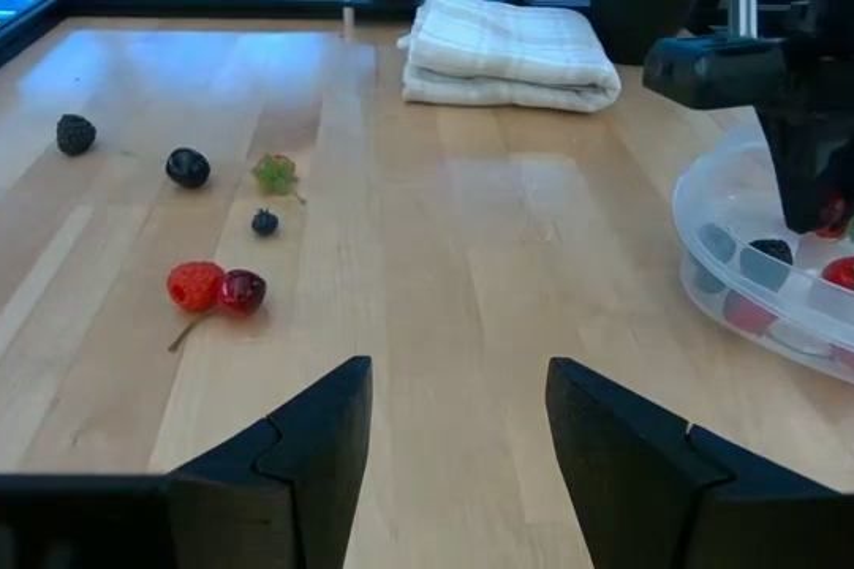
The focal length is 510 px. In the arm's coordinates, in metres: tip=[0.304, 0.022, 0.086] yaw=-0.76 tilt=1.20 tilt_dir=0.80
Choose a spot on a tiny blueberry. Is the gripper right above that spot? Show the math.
Tiny blueberry: pixel (268, 225)
Where the gripper would land: (438, 557)
Error right in the picture ≈ -0.092 m
Error up in the picture ≈ 0.172 m
Picture right, in the arm's axes = (cos(yaw), sin(yaw)) = (cos(-0.76), sin(-0.76)) = (0.725, -0.689)
Picture up, in the arm's axes = (-sin(yaw), cos(yaw)) = (0.689, 0.725)
Move = error right × picture right + error up × picture up = -0.092 × (0.725, -0.689) + 0.172 × (0.689, 0.725) = (0.052, 0.188) m
New position = tip + move = (0.304, 0.022) + (0.052, 0.188) = (0.356, 0.210) m
Distance to move = √(0.052² + 0.188²) = 0.195 m
Lined up (within 0.02 m)? 0.195 ≥ 0.02, so no
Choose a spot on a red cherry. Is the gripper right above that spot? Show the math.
Red cherry: pixel (245, 291)
Where the gripper would land: (438, 557)
Error right in the picture ≈ -0.087 m
Error up in the picture ≈ 0.109 m
Picture right, in the arm's axes = (cos(yaw), sin(yaw)) = (cos(-0.76), sin(-0.76)) = (0.725, -0.689)
Picture up, in the arm's axes = (-sin(yaw), cos(yaw)) = (0.689, 0.725)
Move = error right × picture right + error up × picture up = -0.087 × (0.725, -0.689) + 0.109 × (0.689, 0.725) = (0.012, 0.139) m
New position = tip + move = (0.304, 0.022) + (0.012, 0.139) = (0.316, 0.161) m
Distance to move = √(0.012² + 0.139²) = 0.140 m
Lined up (within 0.02 m)? 0.140 ≥ 0.02, so no
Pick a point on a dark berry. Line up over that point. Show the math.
Dark berry: pixel (188, 166)
Where the gripper would land: (438, 557)
Error right in the picture ≈ -0.147 m
Error up in the picture ≈ 0.216 m
Picture right, in the arm's axes = (cos(yaw), sin(yaw)) = (cos(-0.76), sin(-0.76)) = (0.725, -0.689)
Picture up, in the arm's axes = (-sin(yaw), cos(yaw)) = (0.689, 0.725)
Move = error right × picture right + error up × picture up = -0.147 × (0.725, -0.689) + 0.216 × (0.689, 0.725) = (0.042, 0.258) m
New position = tip + move = (0.304, 0.022) + (0.042, 0.258) = (0.346, 0.280) m
Distance to move = √(0.042² + 0.258²) = 0.261 m
Lined up before moving (within 0.02 m)? 0.261 ≥ 0.02, so no
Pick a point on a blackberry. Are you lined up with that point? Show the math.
Blackberry: pixel (76, 135)
Where the gripper would land: (438, 557)
Error right in the picture ≈ -0.235 m
Error up in the picture ≈ 0.255 m
Picture right, in the arm's axes = (cos(yaw), sin(yaw)) = (cos(-0.76), sin(-0.76)) = (0.725, -0.689)
Picture up, in the arm's axes = (-sin(yaw), cos(yaw)) = (0.689, 0.725)
Move = error right × picture right + error up × picture up = -0.235 × (0.725, -0.689) + 0.255 × (0.689, 0.725) = (0.005, 0.347) m
New position = tip + move = (0.304, 0.022) + (0.005, 0.347) = (0.309, 0.369) m
Distance to move = √(0.005² + 0.347²) = 0.347 m
Lined up (within 0.02 m)? 0.347 ≥ 0.02, so no
